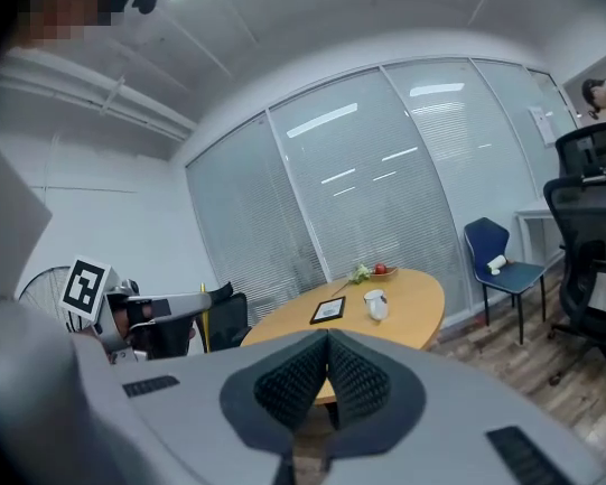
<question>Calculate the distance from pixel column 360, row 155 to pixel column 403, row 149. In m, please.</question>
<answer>About 0.35 m.</answer>
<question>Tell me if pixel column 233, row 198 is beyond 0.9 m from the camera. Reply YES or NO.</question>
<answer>YES.</answer>
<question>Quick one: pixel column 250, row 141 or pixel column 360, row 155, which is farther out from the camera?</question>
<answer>Pixel column 250, row 141.</answer>
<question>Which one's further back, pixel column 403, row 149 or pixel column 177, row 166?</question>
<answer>Pixel column 177, row 166.</answer>
